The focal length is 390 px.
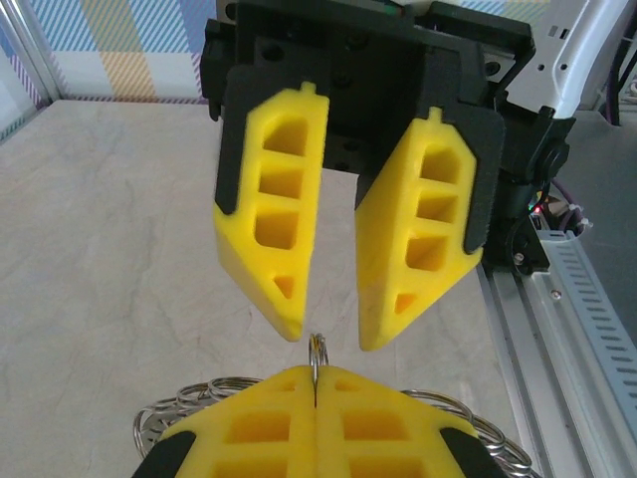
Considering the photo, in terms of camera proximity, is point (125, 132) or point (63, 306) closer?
point (63, 306)

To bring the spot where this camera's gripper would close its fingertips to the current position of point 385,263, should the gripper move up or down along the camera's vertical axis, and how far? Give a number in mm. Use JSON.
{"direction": "up", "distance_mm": 29}

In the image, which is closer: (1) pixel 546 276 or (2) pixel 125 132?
(1) pixel 546 276

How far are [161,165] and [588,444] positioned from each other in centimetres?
58.6

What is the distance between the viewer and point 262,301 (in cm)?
9.8

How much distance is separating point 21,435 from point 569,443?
17.19 inches

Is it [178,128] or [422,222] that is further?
[178,128]

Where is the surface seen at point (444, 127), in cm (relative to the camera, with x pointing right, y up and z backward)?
(3.4, 2.9, -10.2)

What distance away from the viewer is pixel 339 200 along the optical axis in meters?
0.515

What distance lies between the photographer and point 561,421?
0.315m

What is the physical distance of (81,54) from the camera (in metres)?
0.726

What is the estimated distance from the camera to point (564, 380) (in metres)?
0.339

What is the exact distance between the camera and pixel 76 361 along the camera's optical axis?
14.03 inches

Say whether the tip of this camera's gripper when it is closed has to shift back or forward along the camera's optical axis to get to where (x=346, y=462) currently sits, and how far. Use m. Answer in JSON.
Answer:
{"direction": "back", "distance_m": 0.036}

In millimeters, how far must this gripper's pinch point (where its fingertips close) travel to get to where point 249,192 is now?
49

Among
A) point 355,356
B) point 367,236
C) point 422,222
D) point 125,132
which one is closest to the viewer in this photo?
point 422,222

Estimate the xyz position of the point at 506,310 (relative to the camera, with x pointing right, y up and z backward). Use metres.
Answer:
(0.195, -0.070, -0.392)

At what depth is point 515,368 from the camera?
0.348 metres

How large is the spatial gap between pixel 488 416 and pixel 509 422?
0.64 inches

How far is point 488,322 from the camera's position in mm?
382

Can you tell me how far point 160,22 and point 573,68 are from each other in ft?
2.097

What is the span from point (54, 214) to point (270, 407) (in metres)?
0.546

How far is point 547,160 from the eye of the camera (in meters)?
0.391

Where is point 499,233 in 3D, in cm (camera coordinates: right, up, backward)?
(21.1, 0.8, -44.0)

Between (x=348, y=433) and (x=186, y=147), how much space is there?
2.000ft

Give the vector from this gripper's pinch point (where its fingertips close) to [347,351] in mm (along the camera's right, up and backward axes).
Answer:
(32, -67, -270)

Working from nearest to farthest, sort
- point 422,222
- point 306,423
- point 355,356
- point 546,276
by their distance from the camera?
point 306,423, point 422,222, point 355,356, point 546,276
